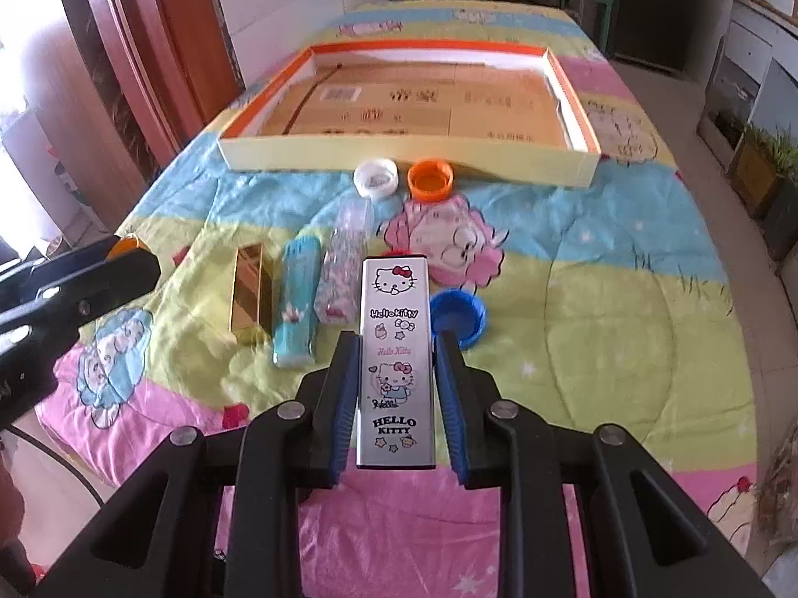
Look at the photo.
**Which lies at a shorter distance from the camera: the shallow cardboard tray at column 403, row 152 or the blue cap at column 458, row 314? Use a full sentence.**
Looking at the shallow cardboard tray at column 403, row 152 and the blue cap at column 458, row 314, the camera sits closer to the blue cap.

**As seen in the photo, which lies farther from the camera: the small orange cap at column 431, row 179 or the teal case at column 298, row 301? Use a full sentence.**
In this photo, of the small orange cap at column 431, row 179 and the teal case at column 298, row 301, the more distant one is the small orange cap.

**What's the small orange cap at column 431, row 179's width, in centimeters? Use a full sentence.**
The estimated width of the small orange cap at column 431, row 179 is 3.3 centimeters.

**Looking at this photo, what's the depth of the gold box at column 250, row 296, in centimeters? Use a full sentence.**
The gold box at column 250, row 296 has a depth from the camera of 18.7 centimeters.

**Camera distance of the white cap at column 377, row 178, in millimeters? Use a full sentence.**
The white cap at column 377, row 178 lies at roughly 259 millimeters from the camera.

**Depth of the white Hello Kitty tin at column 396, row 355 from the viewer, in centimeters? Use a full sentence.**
From where the picture was taken, the white Hello Kitty tin at column 396, row 355 is about 11.5 centimeters away.

